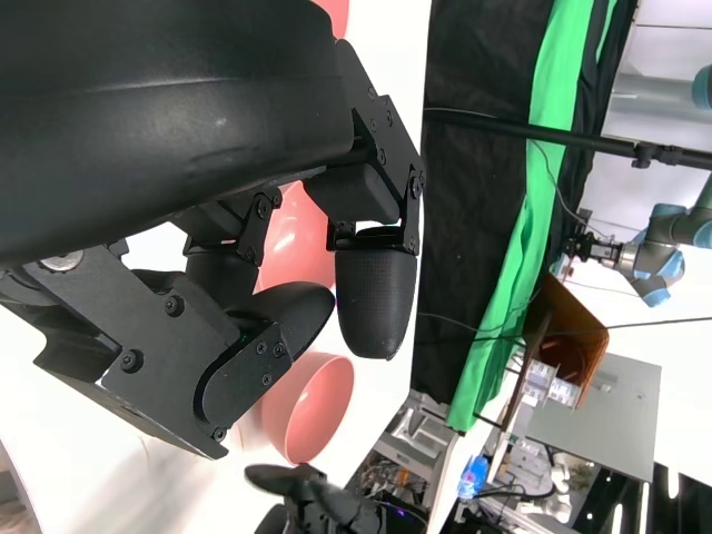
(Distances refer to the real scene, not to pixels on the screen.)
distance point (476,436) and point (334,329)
3.2 feet

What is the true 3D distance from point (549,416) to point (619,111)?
3.2 feet

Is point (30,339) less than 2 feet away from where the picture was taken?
yes

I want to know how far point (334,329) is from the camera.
1.8 feet

